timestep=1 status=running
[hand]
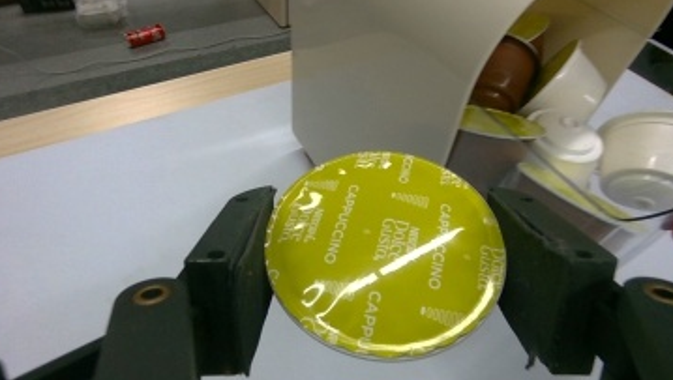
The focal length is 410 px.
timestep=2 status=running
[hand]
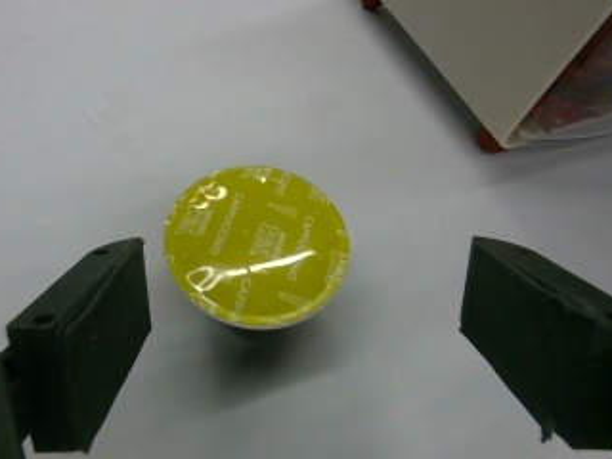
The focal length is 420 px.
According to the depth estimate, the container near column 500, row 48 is 17.4 cm from the camera.
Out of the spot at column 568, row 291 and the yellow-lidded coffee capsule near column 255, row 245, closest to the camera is the spot at column 568, row 291.
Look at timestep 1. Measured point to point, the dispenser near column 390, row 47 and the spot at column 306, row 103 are 12.3 cm apart.
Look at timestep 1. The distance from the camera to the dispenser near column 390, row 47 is 18.3 cm.
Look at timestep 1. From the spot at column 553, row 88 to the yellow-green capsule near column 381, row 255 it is 17.9 cm.
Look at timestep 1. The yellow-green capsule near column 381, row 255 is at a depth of 7.7 cm.
